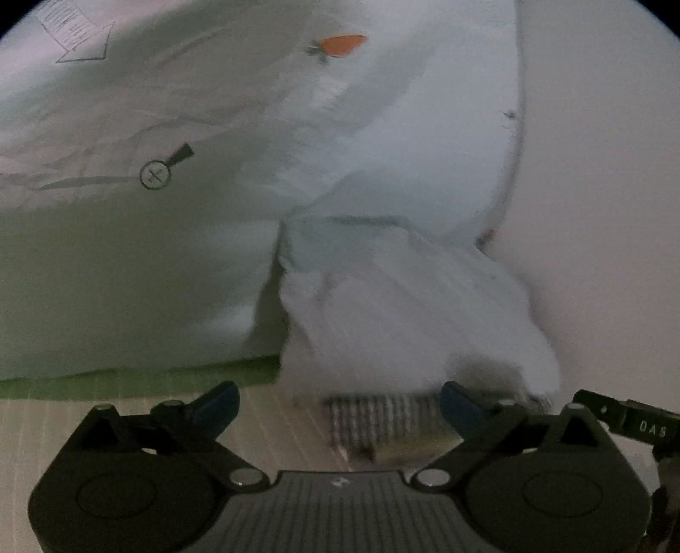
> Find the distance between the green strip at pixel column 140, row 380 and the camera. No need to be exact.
16 inches
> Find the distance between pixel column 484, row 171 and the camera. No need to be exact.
17 inches
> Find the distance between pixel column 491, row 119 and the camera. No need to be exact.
15 inches
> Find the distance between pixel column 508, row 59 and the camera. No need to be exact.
13 inches
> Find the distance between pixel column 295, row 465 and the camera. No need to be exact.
15 inches
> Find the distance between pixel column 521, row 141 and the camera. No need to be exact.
16 inches
